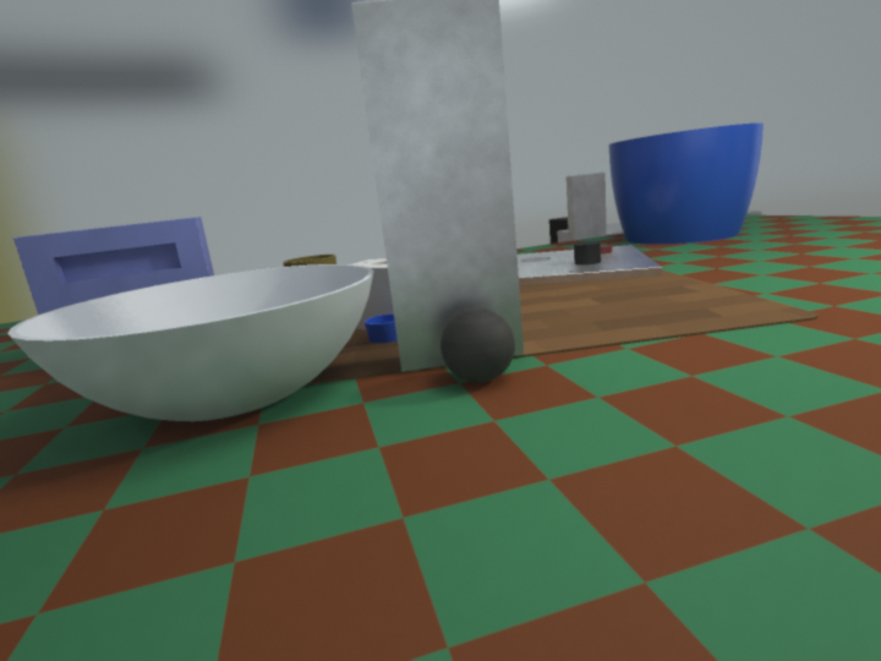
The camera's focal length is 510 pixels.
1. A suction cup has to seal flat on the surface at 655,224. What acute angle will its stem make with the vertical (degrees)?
75 degrees
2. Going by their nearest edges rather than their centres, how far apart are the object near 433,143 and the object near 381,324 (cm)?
4.6 cm
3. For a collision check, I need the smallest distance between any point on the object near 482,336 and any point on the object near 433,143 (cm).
0.5 cm
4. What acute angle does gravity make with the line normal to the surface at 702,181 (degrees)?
82 degrees
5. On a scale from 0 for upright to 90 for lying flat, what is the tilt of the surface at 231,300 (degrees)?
28 degrees
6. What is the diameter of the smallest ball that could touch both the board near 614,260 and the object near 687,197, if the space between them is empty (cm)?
6.8 cm
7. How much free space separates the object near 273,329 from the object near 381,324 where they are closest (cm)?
3.0 cm
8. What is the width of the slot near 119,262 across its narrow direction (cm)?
2.0 cm
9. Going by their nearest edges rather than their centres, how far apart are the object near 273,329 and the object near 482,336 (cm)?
4.7 cm
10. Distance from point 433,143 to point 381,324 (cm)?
14.1 cm
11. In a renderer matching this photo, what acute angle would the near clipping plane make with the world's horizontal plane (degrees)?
75 degrees
